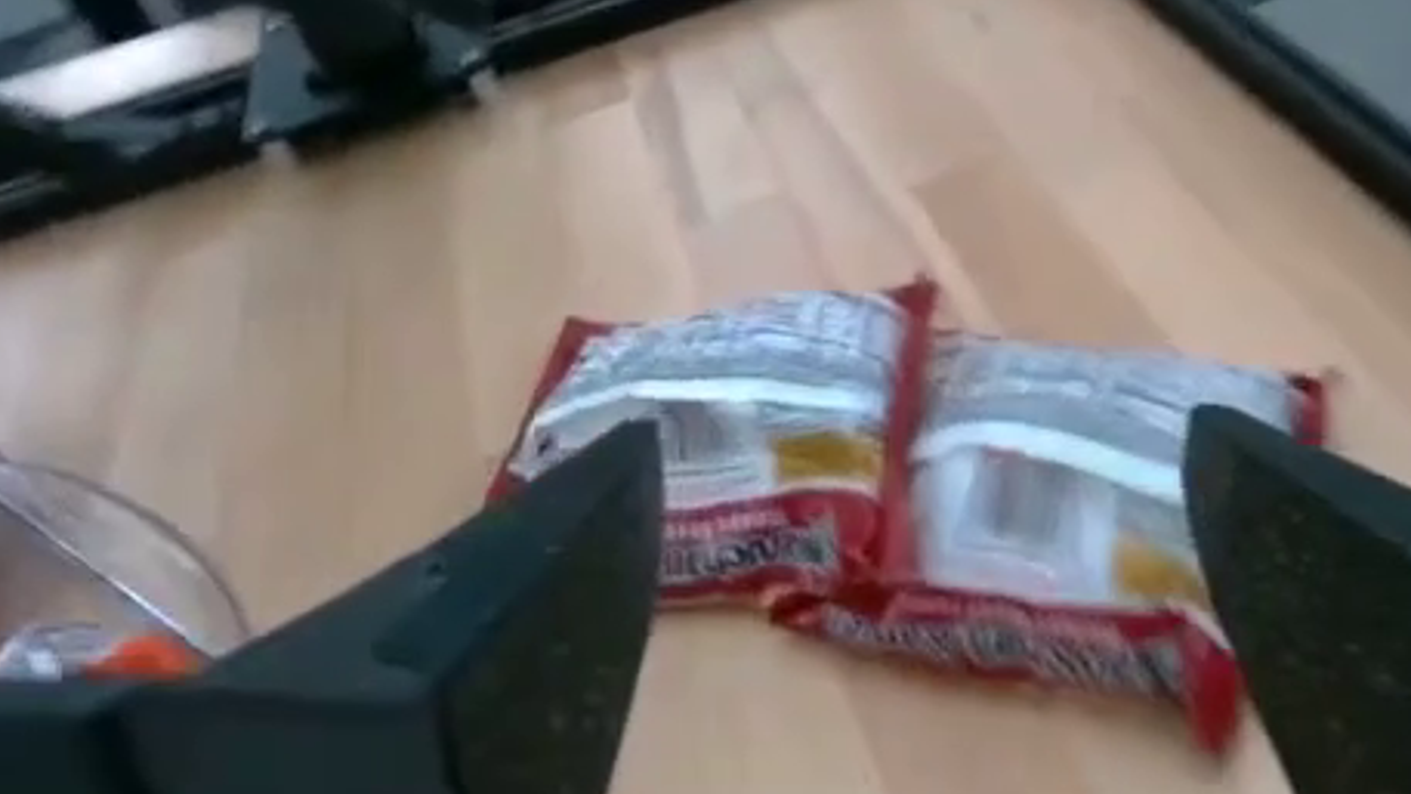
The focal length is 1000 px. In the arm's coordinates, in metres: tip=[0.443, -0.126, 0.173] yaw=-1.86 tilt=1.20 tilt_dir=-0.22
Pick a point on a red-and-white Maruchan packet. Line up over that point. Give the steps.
Red-and-white Maruchan packet: at (1035, 585)
Going straight down, the gripper lands: below the picture
Error right in the picture ≈ 0.017 m
Error up in the picture ≈ 0.075 m
Picture right, in the arm's axes = (cos(yaw), sin(yaw)) = (cos(-1.86), sin(-1.86)) = (-0.285, -0.958)
Picture up, in the arm's axes = (-sin(yaw), cos(yaw)) = (0.958, -0.285)
Move = error right × picture right + error up × picture up = 0.017 × (-0.285, -0.958) + 0.075 × (0.958, -0.285) = (0.067, -0.038) m
Goal = tip + move = (0.443, -0.126) + (0.067, -0.038) = (0.510, -0.164) m
Distance to move = √(0.067² + (-0.038)²) = 0.077 m
Lined up to begin with (within 0.02 m)? 0.077 ≥ 0.02, so no
